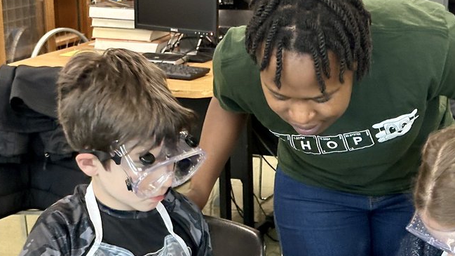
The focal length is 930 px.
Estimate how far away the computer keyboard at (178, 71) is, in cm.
343.0
